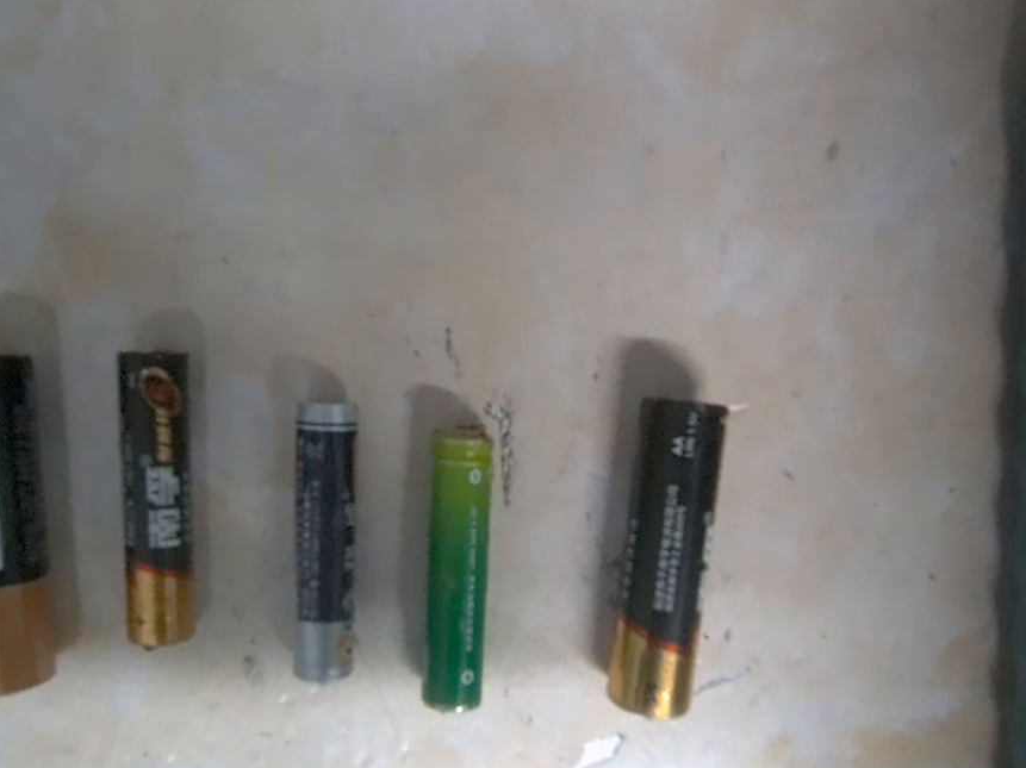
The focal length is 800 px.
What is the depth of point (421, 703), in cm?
13.9
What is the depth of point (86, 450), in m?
0.129
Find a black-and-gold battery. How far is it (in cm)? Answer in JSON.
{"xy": [153, 376], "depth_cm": 11.9}
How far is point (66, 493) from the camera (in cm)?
12.9
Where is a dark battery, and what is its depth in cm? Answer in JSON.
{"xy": [328, 420], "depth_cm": 12.3}
